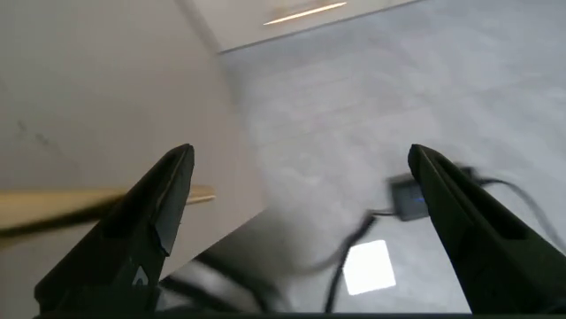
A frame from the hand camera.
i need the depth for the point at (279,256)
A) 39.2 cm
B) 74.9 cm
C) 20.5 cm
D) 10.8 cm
B
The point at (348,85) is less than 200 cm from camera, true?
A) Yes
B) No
A
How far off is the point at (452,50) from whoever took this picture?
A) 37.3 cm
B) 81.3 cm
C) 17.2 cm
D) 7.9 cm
B
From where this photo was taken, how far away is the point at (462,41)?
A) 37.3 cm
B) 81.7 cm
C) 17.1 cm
B
